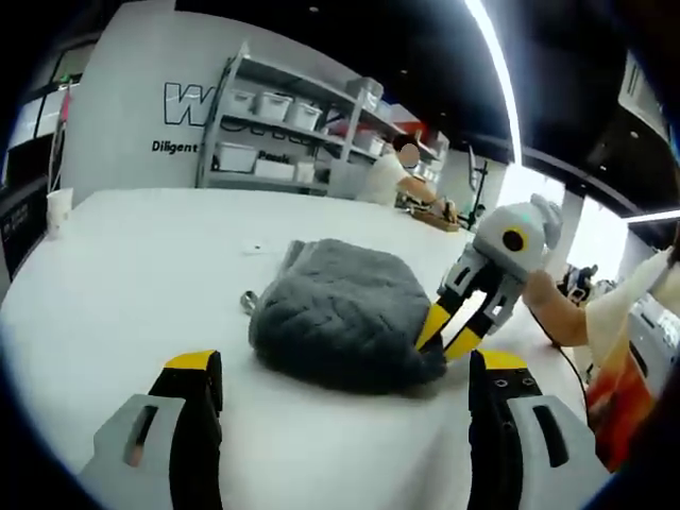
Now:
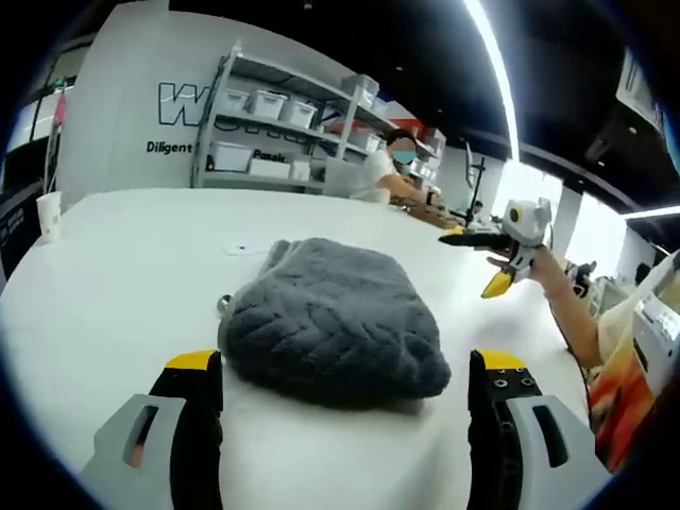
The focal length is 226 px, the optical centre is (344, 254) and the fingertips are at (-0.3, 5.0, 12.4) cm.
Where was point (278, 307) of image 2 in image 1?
[306, 300]
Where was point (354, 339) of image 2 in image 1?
[373, 329]
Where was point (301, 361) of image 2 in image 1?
[326, 349]
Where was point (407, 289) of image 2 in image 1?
[415, 287]
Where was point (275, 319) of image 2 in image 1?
[303, 311]
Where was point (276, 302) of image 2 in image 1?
[303, 295]
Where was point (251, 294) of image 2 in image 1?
[280, 288]
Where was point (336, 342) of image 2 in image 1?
[357, 332]
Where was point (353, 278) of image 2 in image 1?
[367, 277]
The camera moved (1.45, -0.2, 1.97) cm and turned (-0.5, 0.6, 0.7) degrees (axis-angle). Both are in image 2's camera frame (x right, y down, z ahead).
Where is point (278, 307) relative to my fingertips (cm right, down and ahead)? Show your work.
Same point in image 1: (306, 300)
Lens distortion: too large to triangulate
Depth ≈ 14.4 cm
Right of the camera ≈ -4.4 cm
Down from the camera ≈ 3.6 cm
From the fingertips = (right, down, depth) − fingertips = (-4.4, 3.6, 14.4) − (-0.3, 5.0, 12.4) = (-4.1, -1.4, 2.0) cm
If I closed now, would that point be between the fingertips? no
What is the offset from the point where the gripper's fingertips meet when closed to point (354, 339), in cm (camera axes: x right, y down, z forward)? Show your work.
Same point in image 1: (373, 329)
Lens distortion: too large to triangulate
Depth ≈ 14.1 cm
Right of the camera ≈ 0.6 cm
Down from the camera ≈ 5.6 cm
From the fingertips = (right, down, depth) − fingertips = (0.6, 5.6, 14.1) − (-0.3, 5.0, 12.4) = (0.9, 0.6, 1.7) cm
If I closed now, would that point be between the fingertips? no
